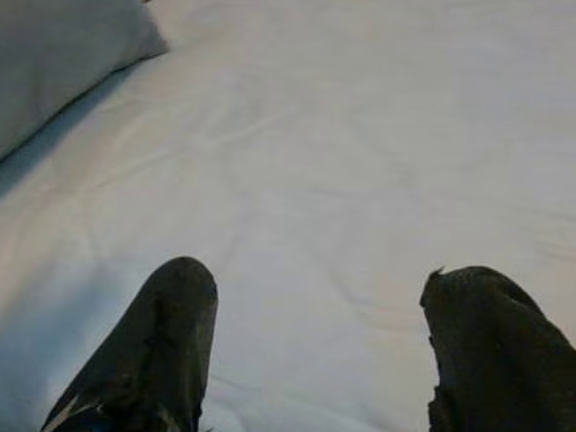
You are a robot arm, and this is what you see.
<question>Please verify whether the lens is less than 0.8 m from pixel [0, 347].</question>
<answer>yes</answer>
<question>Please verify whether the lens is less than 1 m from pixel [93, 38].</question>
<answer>yes</answer>
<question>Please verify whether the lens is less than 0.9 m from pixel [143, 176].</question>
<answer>yes</answer>
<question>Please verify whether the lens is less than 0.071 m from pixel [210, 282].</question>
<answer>no</answer>
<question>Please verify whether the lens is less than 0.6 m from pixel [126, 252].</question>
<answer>yes</answer>
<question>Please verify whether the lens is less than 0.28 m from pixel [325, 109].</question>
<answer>no</answer>
